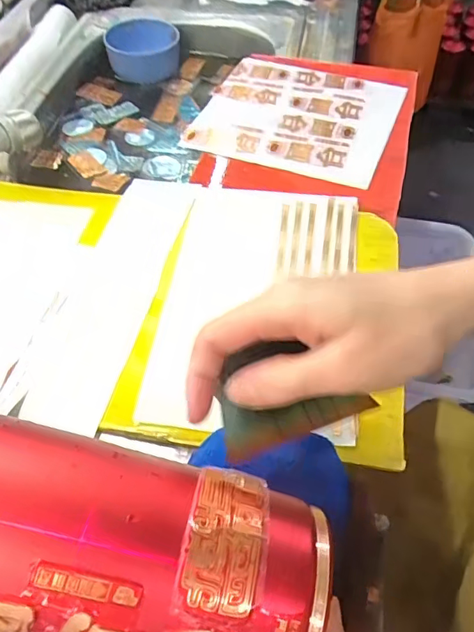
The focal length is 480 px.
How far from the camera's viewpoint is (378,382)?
213 mm

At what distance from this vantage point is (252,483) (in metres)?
0.219

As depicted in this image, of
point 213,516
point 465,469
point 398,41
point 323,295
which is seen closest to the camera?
point 213,516

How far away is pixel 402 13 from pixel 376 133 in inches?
21.47

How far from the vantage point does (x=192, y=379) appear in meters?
0.241

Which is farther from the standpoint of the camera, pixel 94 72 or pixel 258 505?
pixel 94 72

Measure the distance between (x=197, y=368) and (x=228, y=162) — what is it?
0.335 meters

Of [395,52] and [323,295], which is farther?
[395,52]

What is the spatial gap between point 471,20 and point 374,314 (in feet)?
7.273

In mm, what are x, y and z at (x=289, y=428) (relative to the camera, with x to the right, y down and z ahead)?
(27, 58, 245)

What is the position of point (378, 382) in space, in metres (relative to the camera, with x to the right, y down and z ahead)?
(0.063, 0.030, 0.213)

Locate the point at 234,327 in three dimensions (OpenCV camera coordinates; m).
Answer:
(-0.001, 0.006, 0.235)

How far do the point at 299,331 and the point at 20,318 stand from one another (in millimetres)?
293

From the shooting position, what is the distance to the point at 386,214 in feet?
1.499

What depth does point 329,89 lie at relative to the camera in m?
0.594

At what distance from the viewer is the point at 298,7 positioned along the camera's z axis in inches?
30.75

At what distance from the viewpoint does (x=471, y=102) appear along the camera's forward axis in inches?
67.40

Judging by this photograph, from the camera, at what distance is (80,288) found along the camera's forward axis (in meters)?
0.422

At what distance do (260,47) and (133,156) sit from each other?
293mm

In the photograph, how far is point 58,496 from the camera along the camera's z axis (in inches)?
7.98

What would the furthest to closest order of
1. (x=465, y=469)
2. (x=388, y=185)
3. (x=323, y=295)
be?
(x=388, y=185)
(x=465, y=469)
(x=323, y=295)

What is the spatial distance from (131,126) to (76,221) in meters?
0.256
